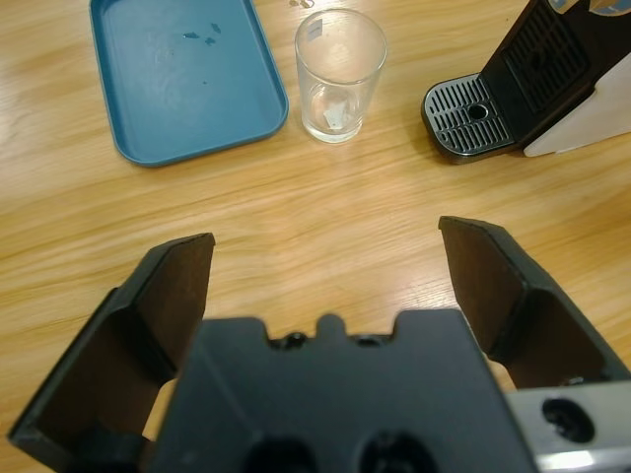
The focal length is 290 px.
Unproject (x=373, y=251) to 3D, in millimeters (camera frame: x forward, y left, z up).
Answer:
(281, -49, 4)

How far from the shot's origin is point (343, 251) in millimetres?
279

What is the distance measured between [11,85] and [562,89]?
1.720ft

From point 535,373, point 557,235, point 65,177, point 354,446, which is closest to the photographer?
point 354,446

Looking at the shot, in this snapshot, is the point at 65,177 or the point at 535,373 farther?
the point at 65,177

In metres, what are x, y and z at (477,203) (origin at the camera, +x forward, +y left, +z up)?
(0.297, -0.158, 0.053)

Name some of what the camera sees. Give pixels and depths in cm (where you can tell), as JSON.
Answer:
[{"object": "blue tray", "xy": [182, 74], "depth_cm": 30.3}, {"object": "clear glass", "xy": [340, 74]}]

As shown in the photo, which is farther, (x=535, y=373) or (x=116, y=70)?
(x=116, y=70)

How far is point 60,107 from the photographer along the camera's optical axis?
0.290 m

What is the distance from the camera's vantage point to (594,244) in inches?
11.68

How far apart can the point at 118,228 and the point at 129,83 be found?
0.154 meters

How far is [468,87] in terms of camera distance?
0.294 m

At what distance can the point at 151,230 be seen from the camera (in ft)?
0.892

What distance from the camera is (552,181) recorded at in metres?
0.308

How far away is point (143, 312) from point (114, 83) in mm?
337

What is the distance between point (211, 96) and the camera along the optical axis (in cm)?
30.0

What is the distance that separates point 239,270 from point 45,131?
0.242 metres

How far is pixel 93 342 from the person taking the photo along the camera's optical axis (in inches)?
2.53
